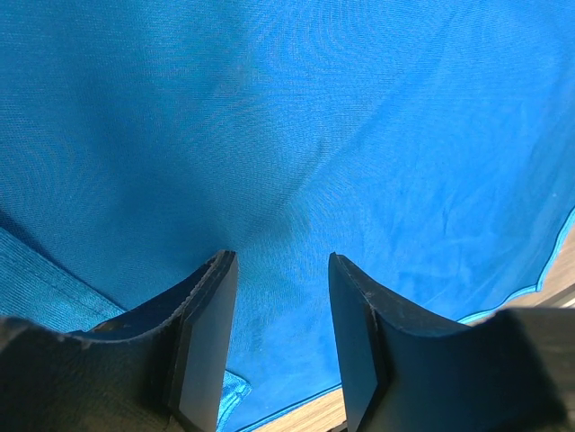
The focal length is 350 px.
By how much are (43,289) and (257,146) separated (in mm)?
90

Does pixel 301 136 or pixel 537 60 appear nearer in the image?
pixel 301 136

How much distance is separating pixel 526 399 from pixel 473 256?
0.868ft

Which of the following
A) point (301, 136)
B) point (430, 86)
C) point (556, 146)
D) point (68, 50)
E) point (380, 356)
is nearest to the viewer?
point (380, 356)

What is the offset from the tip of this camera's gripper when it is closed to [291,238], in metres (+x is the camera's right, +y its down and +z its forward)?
(0.005, -0.009, 0.017)

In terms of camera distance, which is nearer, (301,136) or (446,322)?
(446,322)

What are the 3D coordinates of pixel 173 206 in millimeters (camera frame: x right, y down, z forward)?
(-42, -4, 129)

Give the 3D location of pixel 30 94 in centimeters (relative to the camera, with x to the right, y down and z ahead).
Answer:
(-7.0, -3.3, 9.4)

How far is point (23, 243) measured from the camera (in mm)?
109

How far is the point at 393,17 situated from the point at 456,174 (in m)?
0.106

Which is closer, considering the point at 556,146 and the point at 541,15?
the point at 541,15

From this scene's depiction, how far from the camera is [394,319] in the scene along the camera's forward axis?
75 millimetres

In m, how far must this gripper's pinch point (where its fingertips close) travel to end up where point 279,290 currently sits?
0.034

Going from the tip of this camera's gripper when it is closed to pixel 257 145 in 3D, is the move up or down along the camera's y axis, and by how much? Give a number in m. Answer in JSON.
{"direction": "up", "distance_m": 0.046}

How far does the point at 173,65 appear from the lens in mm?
109

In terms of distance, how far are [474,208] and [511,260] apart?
114 mm

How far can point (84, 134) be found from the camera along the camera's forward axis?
10.5 cm

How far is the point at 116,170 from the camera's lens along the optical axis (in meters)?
0.114

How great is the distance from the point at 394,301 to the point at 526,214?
256 millimetres

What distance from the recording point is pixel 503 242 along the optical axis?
287mm

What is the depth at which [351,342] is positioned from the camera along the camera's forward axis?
0.101m

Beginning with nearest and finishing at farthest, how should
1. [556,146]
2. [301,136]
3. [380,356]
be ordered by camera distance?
[380,356]
[301,136]
[556,146]

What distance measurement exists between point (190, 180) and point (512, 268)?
31.8cm

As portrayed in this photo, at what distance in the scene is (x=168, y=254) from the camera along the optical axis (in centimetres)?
13.7

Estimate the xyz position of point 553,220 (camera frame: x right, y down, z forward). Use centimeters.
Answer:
(24.4, 0.3, 32.1)

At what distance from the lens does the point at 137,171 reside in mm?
117

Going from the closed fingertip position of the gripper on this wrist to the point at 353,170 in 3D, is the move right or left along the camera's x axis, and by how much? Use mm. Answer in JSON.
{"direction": "right", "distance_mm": 34}
